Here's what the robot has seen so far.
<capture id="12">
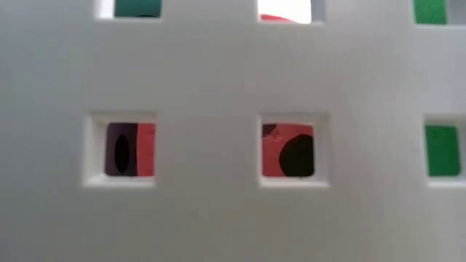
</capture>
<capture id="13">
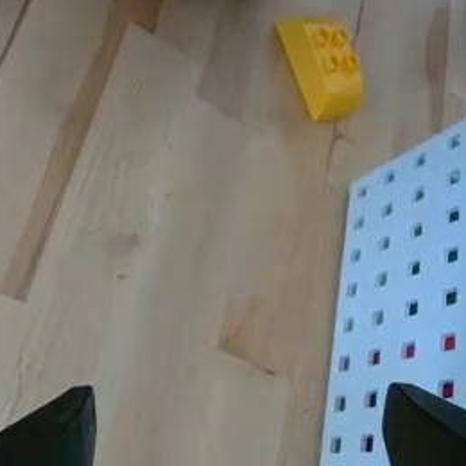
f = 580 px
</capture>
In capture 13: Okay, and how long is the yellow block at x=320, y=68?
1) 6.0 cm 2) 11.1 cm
1)
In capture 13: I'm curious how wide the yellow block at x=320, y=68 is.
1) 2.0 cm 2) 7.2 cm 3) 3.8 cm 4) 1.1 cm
3)
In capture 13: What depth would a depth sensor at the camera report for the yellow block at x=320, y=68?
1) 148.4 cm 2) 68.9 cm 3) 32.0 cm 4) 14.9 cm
3)
